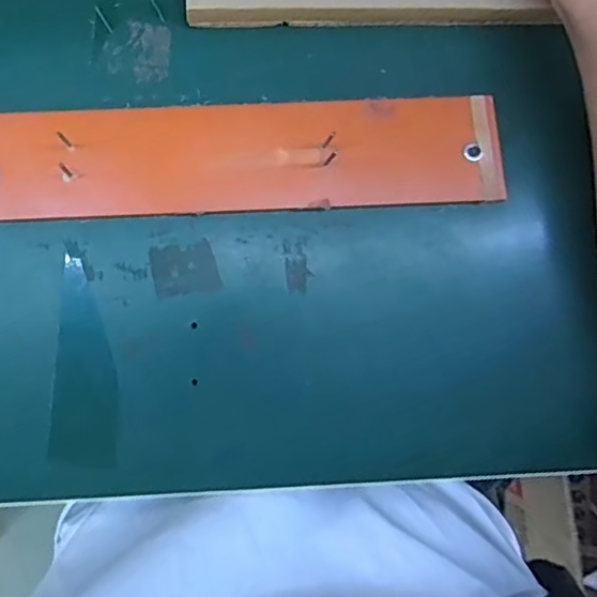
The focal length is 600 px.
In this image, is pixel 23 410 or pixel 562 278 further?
pixel 562 278

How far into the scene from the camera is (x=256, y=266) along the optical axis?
0.397 m

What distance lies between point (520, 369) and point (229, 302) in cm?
18.8

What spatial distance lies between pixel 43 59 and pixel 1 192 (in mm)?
98

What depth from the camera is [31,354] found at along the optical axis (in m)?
0.370

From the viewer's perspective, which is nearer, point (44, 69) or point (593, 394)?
point (44, 69)

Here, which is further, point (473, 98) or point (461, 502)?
point (461, 502)

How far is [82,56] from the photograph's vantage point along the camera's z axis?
1.224 ft

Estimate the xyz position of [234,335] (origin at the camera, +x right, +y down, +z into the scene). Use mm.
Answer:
(-43, 22, 396)

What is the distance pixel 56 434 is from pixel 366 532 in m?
0.202

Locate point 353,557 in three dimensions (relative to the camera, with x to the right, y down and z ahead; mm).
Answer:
(27, 148, 400)

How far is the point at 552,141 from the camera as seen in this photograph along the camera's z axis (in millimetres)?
414

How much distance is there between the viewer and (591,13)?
36.5 cm

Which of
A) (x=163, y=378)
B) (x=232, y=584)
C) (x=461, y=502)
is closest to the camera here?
(x=232, y=584)

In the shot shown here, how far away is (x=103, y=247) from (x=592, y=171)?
321 mm

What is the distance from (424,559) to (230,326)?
0.593 ft

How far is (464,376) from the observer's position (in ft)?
1.377

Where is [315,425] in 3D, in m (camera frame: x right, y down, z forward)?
(0.006, 0.075, 0.400)

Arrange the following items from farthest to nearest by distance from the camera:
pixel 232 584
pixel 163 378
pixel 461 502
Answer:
pixel 461 502 → pixel 163 378 → pixel 232 584

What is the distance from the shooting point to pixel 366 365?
16.07 inches

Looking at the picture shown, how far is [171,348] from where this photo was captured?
389mm

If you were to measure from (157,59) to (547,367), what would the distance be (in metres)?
0.323

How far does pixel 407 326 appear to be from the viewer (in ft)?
1.362
